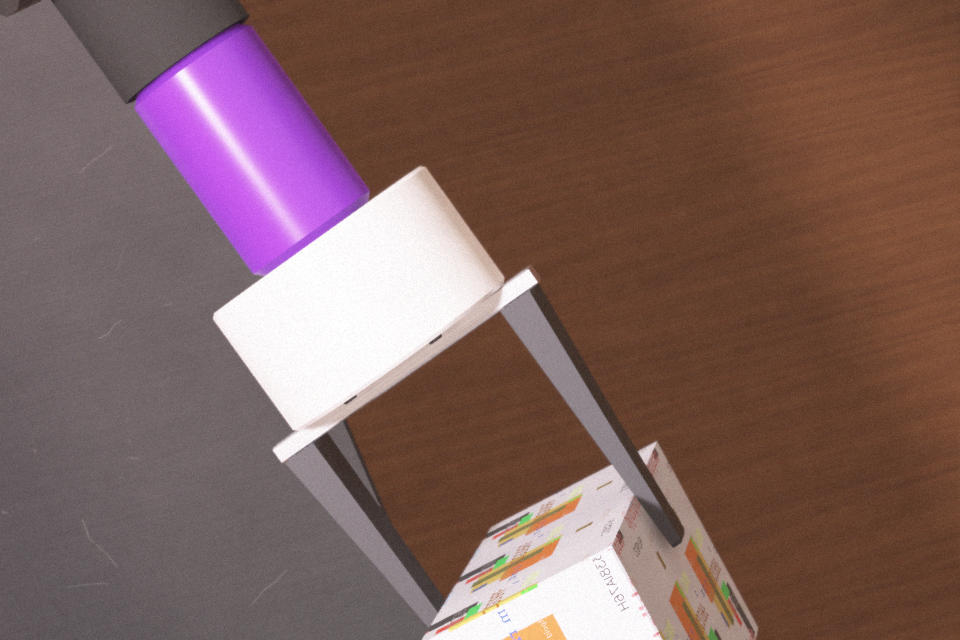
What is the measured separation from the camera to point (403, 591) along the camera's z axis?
111.7 cm

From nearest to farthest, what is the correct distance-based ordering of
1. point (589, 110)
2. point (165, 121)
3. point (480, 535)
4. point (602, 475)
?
1. point (165, 121)
2. point (602, 475)
3. point (480, 535)
4. point (589, 110)

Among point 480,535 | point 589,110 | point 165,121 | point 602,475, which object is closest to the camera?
point 165,121

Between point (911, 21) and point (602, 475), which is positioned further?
point (911, 21)

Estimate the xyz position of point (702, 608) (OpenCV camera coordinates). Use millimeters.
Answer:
(72, 94, 1118)

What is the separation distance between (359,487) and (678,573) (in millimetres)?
109

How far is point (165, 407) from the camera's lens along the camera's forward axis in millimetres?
1322

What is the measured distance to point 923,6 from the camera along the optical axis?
2.448 metres

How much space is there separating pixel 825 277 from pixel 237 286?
980mm

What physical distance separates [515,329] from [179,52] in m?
0.138

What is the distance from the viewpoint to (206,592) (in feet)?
4.164

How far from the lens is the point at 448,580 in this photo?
6.954 ft

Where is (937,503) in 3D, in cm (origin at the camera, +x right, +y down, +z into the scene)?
(28.9, 11.6, 217.2)

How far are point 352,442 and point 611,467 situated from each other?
5.99 inches

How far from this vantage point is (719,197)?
2.326 m

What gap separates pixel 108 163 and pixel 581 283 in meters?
0.902

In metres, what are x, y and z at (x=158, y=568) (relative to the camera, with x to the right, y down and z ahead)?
(-0.119, 0.092, 1.275)

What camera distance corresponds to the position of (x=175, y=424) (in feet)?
4.322

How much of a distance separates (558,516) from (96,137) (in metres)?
0.348

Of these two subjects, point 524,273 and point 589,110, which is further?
point 589,110

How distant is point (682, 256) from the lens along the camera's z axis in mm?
2292

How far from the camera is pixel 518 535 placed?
115.4 cm
